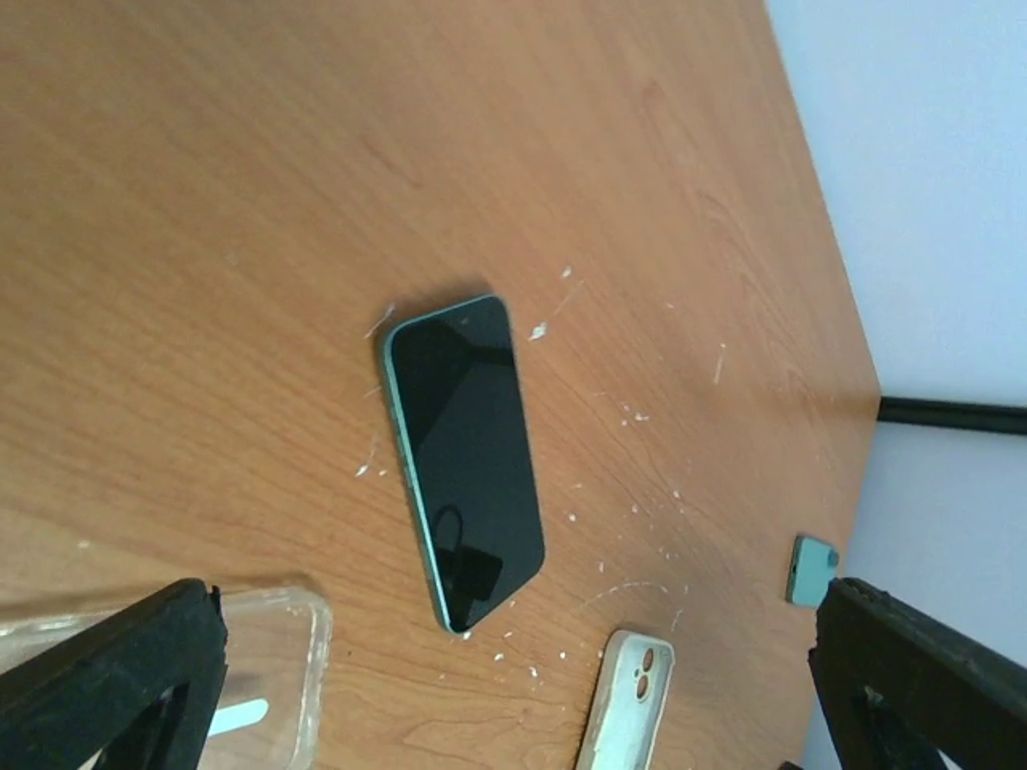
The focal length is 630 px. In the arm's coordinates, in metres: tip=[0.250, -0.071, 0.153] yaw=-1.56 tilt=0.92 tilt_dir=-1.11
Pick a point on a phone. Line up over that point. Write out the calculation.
Phone: at (446, 360)
Going straight down, the gripper lands at: (154, 477)
Error right in the picture ≈ 0.111 m
Error up in the picture ≈ 0.033 m
Picture right, in the arm's axes = (cos(yaw), sin(yaw)) = (cos(-1.56), sin(-1.56)) = (0.011, -1.000)
Picture up, in the arm's axes = (-sin(yaw), cos(yaw)) = (1.000, 0.011)
Move = error right * picture right + error up * picture up = 0.111 * (0.011, -1.000) + 0.033 * (1.000, 0.011) = (0.034, -0.111) m
New position = tip + move = (0.250, -0.071) + (0.034, -0.111) = (0.284, -0.182) m
Length of the move = sqrt(0.034^2 + (-0.111)^2) = 0.116 m
Lined up before the move (within 0.02 m)? 0.116 >= 0.02, so no
